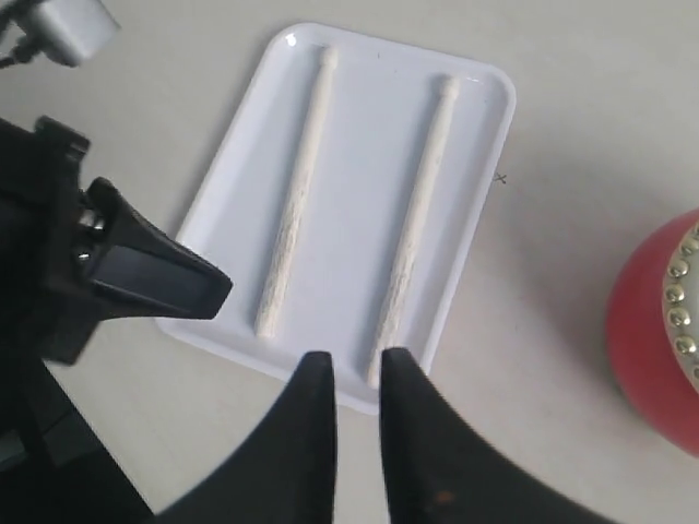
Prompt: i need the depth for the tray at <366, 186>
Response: 0.394 metres.

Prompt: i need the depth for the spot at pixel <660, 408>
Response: 0.261 metres.

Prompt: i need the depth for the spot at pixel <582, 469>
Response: 0.319 metres.

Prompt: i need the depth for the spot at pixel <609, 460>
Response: 0.319 metres.

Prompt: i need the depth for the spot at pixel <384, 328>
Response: 0.354 metres.

